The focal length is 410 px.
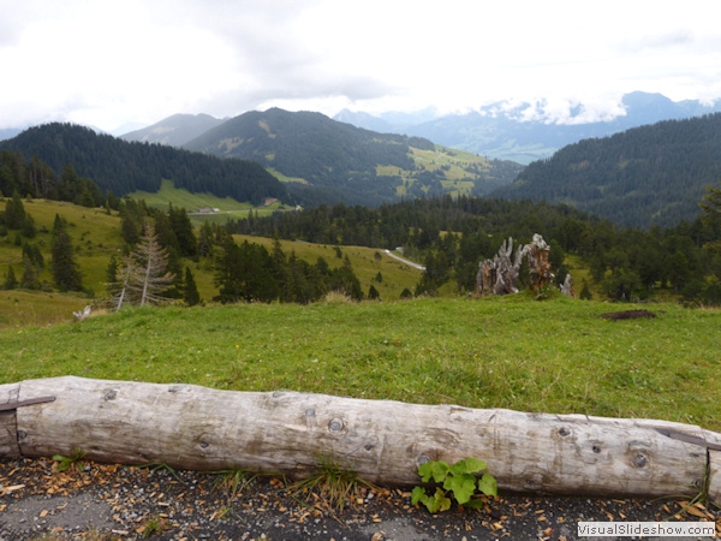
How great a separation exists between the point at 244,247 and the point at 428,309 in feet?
177

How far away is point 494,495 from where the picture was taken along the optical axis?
495 centimetres

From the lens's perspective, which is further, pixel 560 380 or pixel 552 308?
pixel 552 308

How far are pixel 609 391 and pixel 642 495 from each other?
14.3 ft

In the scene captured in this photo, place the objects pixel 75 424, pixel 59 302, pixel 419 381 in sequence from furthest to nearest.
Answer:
pixel 59 302 → pixel 419 381 → pixel 75 424

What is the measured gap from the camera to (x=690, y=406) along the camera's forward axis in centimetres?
830

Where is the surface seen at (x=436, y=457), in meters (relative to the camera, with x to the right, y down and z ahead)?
(1.02, 2.49, 5.41)

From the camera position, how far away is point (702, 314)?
67.3ft

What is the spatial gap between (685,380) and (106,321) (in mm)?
24033

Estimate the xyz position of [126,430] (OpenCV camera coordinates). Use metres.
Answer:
(-3.45, 2.37, 5.99)

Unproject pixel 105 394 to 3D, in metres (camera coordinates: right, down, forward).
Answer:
(-3.98, 1.94, 6.32)

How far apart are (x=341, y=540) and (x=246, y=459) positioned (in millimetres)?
1779

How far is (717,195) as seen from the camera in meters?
39.8

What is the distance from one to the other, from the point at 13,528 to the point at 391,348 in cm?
937

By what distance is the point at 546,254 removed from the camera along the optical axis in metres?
27.9

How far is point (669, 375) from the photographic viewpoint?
1047cm

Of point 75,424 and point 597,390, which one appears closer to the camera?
point 75,424

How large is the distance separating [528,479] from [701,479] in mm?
2106

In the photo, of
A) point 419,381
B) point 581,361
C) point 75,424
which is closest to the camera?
point 75,424

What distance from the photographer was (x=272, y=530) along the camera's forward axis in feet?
16.0

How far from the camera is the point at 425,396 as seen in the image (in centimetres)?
808

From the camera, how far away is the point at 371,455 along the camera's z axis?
18.1 feet

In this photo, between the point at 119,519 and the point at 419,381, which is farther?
the point at 419,381
